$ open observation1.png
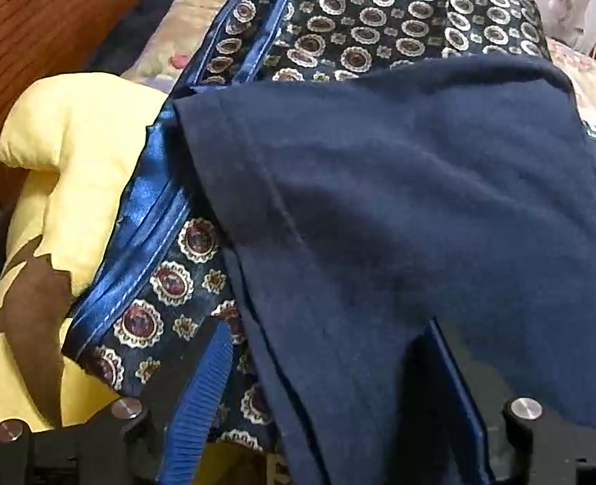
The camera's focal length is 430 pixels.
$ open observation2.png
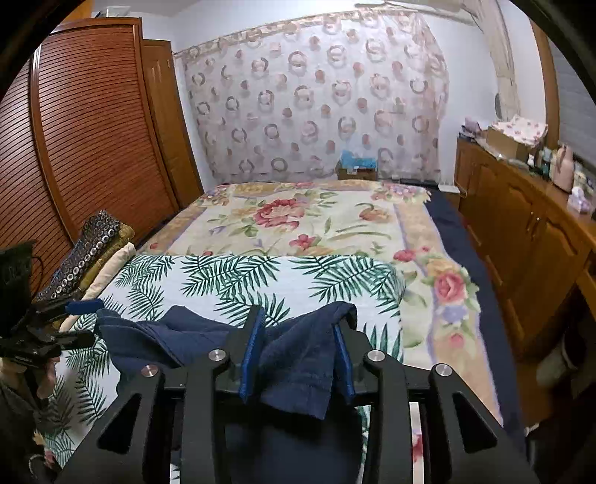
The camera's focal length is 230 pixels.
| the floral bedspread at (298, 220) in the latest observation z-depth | 0.956 m |
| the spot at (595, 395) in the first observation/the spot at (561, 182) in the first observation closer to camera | The spot at (595, 395) in the first observation |
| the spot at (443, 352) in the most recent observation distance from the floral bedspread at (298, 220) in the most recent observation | 0.727 m |
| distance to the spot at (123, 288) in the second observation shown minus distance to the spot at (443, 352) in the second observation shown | -0.085 m |
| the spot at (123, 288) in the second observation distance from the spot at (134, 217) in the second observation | 0.858 m |
